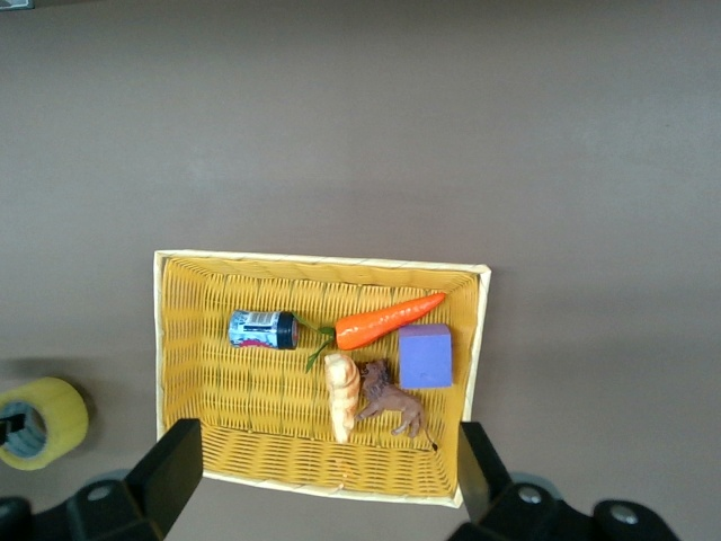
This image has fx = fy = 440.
(1) How far is pixel [328, 156] from where the picture was taken, in centimeters? Digits only.
Solution: 54.7
(2) How much distance separates the camera from the tape near [45, 418], in centimeters? Digits only.
Solution: 56.4
(3) At what distance from the camera does pixel [611, 275] appear, in centimeters? Digits only.
Solution: 52.9
(4) Work out how far pixel [611, 275] is from the tape near [45, 418]. Give it in centimeters. Digits only.
Solution: 74.3
(5) Estimate the camera's range to pixel [642, 460]. Give it in centimeters. Digits only.
Solution: 55.1
(6) Please report the distance between the lens and pixel [523, 149]. Give it in centimeters. Digits only.
Solution: 52.3
(7) What is the distance between pixel [199, 182] and pixel [328, 156], measured point to point, in centimeters? Digits only.
Solution: 17.3
(8) Give the 3D distance separating pixel [642, 460] and pixel [523, 149]. Give it in centimeters. Digits only.
Solution: 42.2
